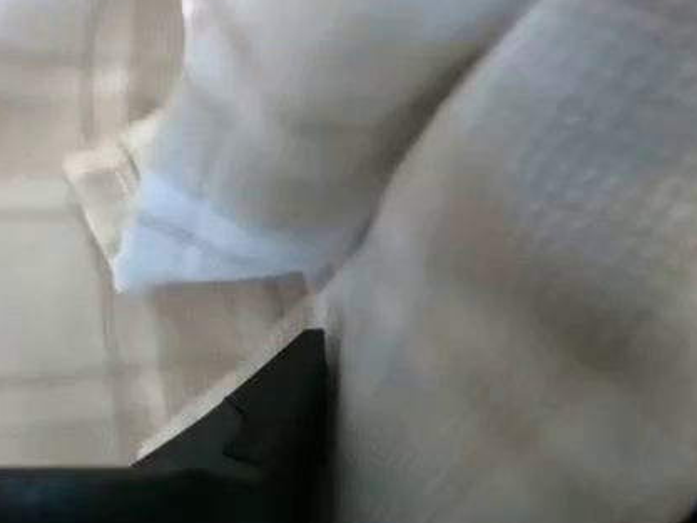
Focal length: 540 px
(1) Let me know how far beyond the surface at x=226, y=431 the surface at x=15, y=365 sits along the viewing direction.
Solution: Around 6.3 centimetres
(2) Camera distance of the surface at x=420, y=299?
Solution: Around 7.9 centimetres
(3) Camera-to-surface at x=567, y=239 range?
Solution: Around 6.4 centimetres
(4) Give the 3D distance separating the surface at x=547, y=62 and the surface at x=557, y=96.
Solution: Around 0.4 centimetres
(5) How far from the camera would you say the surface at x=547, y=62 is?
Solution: Around 6.4 centimetres
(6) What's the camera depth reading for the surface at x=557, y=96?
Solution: Around 6.4 centimetres
